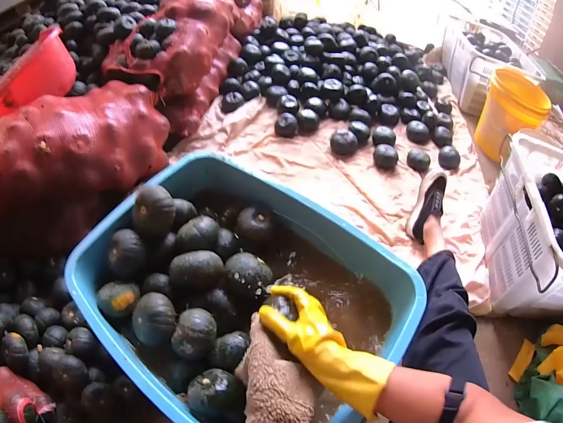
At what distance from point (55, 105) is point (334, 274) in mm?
973

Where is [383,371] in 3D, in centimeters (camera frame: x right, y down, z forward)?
(13.0, 19.6, 35.3)

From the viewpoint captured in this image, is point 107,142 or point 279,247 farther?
point 107,142

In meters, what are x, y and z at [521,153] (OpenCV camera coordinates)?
(0.672, -0.164, 0.706)

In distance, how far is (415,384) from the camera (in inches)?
12.57

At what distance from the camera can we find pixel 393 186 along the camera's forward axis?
106.8cm

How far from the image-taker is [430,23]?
1.504 m

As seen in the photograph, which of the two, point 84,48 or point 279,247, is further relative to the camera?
point 84,48

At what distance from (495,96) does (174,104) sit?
1247mm

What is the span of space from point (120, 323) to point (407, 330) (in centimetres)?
52.2

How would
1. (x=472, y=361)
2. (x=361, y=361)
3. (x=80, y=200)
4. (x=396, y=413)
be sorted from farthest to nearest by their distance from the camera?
(x=80, y=200), (x=472, y=361), (x=361, y=361), (x=396, y=413)

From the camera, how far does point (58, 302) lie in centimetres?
83.0

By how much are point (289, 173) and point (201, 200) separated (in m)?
0.411

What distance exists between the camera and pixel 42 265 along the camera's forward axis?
80.7cm

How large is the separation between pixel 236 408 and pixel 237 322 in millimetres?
173

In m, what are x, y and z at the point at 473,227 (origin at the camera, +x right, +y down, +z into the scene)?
(0.656, 0.047, 0.958)

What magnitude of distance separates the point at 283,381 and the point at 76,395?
51.4cm

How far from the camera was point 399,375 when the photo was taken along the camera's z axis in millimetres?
341

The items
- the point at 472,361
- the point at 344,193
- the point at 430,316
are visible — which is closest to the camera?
the point at 472,361

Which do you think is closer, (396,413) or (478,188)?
(396,413)

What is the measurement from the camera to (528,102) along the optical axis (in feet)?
3.157

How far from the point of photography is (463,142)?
1192 mm

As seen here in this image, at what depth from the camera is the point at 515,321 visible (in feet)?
2.616
